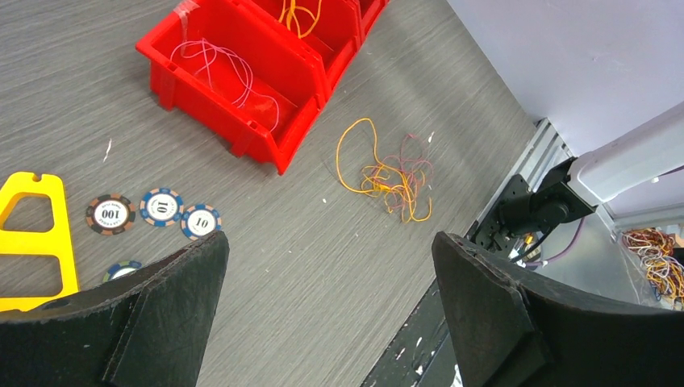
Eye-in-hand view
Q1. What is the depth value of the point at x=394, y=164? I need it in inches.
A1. Around 20.6in.

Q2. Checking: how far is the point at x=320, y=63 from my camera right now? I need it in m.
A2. 0.407m from the camera.

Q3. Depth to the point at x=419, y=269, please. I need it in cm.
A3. It's about 49.2cm away.

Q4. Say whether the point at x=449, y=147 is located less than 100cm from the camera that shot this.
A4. Yes.

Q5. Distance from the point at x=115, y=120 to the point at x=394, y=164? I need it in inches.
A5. approx 14.0in

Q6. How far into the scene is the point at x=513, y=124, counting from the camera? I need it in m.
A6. I'd estimate 0.703m.

